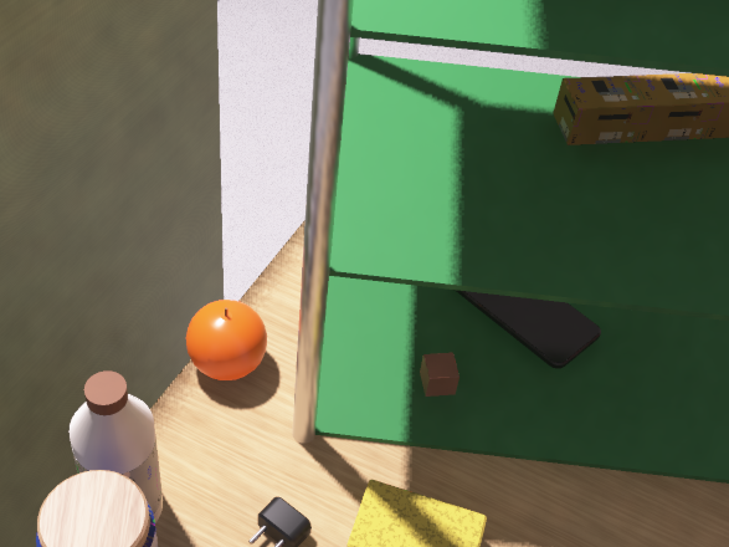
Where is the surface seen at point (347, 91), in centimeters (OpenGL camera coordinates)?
(-1.5, 16.1, -90.0)

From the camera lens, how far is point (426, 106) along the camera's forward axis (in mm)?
895

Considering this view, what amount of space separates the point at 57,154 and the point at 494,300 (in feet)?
1.576

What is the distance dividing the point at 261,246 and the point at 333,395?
1.339 meters

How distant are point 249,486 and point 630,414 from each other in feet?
1.166

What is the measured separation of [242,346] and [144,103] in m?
0.415

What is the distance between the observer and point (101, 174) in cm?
115.8

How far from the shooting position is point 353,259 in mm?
763

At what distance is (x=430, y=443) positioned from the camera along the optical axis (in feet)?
2.987

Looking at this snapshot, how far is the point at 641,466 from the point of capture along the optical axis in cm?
91.4

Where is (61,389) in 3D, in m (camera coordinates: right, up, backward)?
(-0.382, -0.147, -1.275)

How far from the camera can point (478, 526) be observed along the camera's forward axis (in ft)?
2.714

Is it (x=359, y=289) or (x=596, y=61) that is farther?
(x=359, y=289)

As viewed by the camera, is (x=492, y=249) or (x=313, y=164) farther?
(x=492, y=249)

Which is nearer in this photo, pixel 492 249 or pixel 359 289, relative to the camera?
pixel 492 249

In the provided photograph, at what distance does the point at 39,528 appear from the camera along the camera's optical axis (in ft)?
2.180

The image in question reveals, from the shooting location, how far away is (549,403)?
95.1 cm
